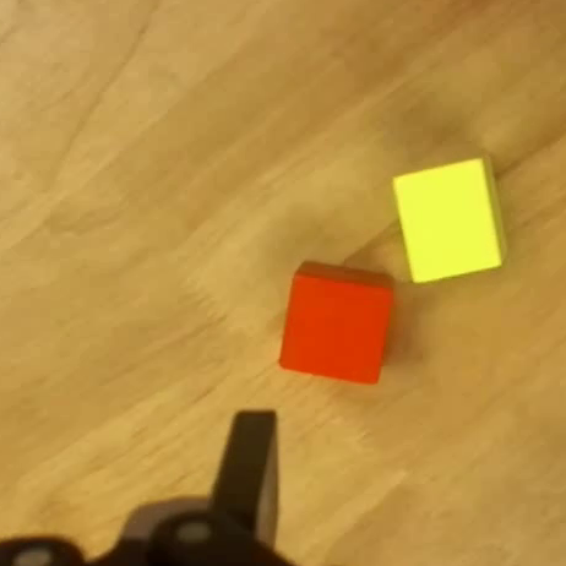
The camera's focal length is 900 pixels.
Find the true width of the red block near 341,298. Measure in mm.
Something like 33 millimeters.
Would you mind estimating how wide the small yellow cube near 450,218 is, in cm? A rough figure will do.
About 3 centimeters.
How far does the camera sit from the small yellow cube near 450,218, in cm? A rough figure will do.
That's 28 centimeters.
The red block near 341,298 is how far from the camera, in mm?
286 millimeters, roughly.
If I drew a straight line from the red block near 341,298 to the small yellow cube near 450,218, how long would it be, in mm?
They're about 42 millimeters apart.
